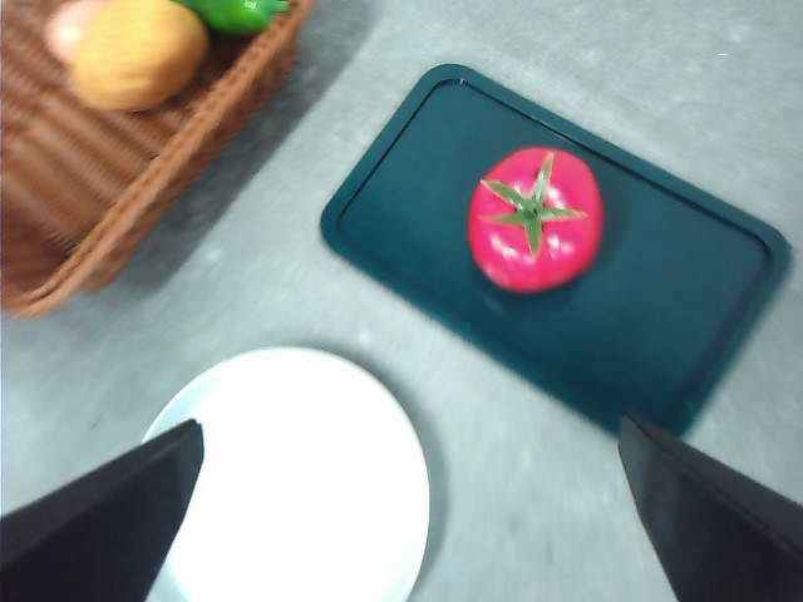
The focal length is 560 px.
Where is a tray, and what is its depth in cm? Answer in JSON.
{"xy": [679, 326], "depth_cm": 34.0}
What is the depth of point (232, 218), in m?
0.396
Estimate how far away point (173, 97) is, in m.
0.406
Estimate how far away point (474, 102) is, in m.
0.389
